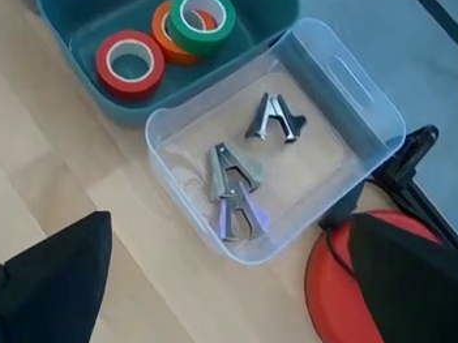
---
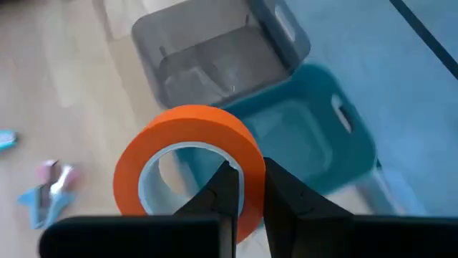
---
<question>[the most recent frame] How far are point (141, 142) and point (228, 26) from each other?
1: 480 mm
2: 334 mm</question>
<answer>2: 334 mm</answer>
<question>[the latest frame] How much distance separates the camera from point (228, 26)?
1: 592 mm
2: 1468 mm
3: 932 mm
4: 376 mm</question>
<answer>4: 376 mm</answer>
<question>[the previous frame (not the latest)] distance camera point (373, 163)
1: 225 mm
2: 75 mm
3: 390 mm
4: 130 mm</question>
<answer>3: 390 mm</answer>
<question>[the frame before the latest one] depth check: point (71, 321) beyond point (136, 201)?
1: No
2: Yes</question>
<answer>1: No</answer>
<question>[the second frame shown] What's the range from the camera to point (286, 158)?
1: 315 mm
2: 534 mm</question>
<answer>1: 315 mm</answer>
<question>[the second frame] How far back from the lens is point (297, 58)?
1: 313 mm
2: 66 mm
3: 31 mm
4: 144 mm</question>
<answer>1: 313 mm</answer>
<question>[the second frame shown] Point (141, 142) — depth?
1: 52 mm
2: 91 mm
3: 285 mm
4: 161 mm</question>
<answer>2: 91 mm</answer>
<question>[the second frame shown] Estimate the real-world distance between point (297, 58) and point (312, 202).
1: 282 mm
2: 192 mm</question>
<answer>1: 282 mm</answer>
